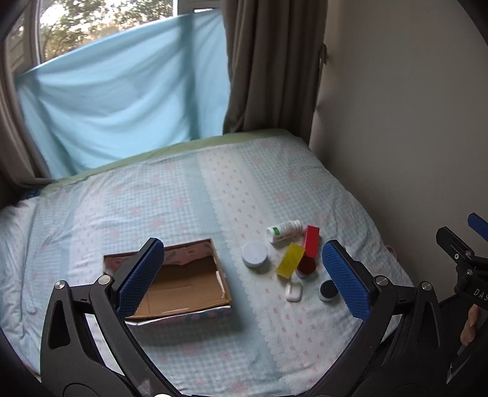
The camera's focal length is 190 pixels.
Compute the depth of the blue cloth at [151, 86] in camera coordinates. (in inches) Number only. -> 30.3
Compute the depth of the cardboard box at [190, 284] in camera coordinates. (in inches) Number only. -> 17.5
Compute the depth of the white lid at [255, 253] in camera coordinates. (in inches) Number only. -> 19.1
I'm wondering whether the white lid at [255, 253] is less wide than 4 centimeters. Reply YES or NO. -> NO
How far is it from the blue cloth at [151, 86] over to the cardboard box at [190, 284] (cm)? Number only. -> 90.0
